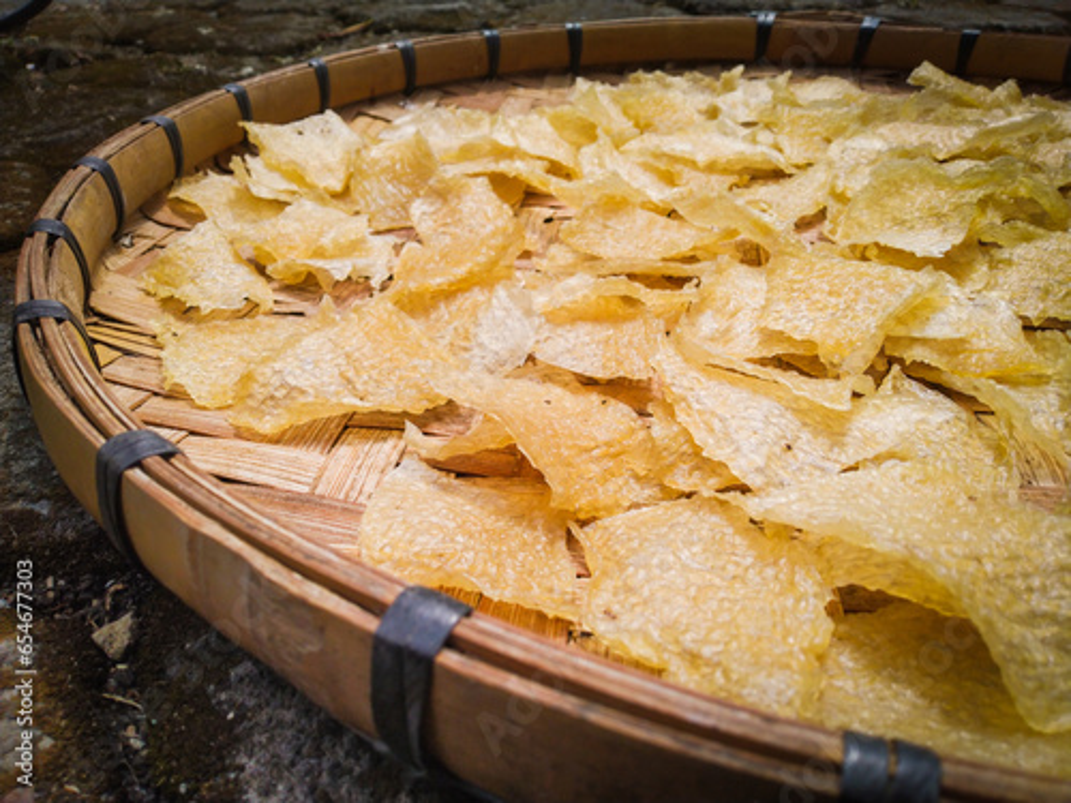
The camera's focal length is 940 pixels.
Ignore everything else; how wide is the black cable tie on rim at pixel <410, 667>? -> 1.4 centimetres
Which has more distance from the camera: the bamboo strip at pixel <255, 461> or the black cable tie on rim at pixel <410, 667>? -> the bamboo strip
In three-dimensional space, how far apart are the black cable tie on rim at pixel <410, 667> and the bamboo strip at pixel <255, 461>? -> 13.5 centimetres
